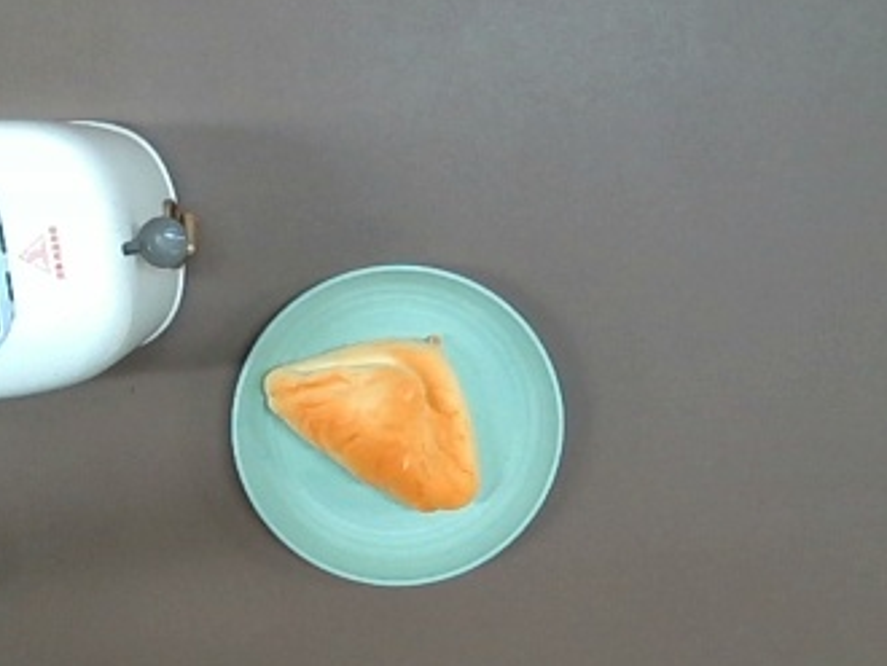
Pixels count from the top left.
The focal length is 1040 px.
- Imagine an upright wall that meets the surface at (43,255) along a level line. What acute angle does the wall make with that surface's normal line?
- ~2°.
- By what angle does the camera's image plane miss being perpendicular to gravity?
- ~10°.
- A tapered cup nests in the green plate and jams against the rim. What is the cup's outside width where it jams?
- ~186 mm.
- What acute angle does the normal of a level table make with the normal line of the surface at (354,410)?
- ~15°.
